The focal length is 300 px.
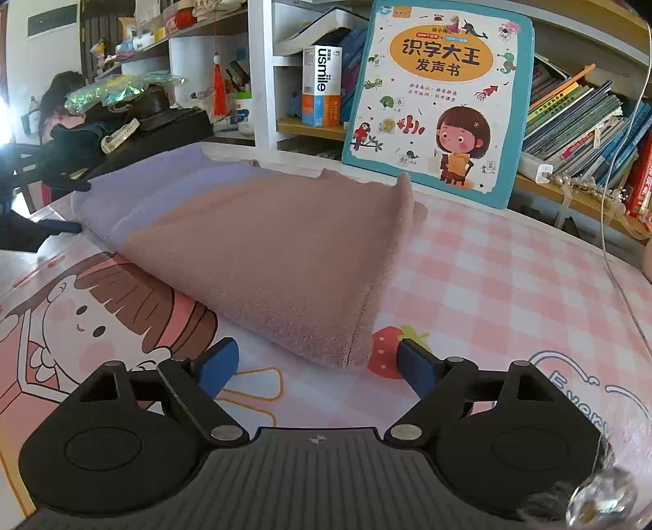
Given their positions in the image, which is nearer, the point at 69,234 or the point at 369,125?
the point at 69,234

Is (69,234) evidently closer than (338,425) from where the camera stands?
No

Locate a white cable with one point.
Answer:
[602,231]

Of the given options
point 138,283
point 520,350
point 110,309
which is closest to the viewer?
point 520,350

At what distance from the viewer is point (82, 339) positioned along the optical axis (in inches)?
6.29

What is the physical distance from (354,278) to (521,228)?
250 mm

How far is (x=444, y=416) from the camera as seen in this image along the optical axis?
0.199ft

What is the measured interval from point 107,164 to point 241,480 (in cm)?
63.2

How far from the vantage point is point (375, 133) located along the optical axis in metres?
0.388

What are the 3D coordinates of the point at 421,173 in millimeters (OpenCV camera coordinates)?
(137, -129, 367)

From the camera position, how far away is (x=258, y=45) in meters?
0.404

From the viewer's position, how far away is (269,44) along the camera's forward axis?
0.406 metres

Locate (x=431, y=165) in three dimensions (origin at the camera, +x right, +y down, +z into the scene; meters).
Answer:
(0.148, -0.138, 0.357)

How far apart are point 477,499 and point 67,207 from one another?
1.814 ft

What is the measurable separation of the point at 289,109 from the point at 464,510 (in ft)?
2.017

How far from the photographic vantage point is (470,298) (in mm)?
197

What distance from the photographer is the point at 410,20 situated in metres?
0.306

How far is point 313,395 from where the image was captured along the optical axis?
0.464 ft
